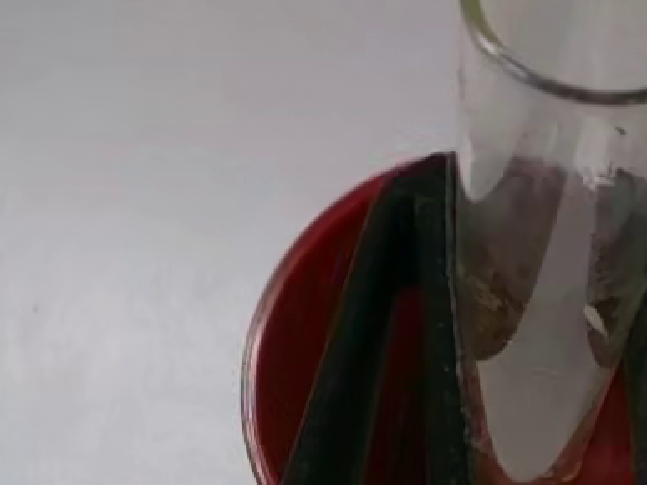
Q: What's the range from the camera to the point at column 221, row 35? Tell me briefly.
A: Somewhere near 32.0 cm.
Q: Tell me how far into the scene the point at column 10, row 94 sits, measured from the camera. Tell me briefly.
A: The depth is 33.2 cm.
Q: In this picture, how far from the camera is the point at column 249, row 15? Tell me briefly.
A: 31.9 cm or so.
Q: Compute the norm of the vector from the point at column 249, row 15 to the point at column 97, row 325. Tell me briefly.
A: Just about 9.9 cm.
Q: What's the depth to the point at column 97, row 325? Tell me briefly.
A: Close to 30.5 cm.
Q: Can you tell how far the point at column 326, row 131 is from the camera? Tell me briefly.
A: Roughly 30.3 cm.
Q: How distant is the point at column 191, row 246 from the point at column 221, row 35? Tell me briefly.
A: Straight line: 6.4 cm.
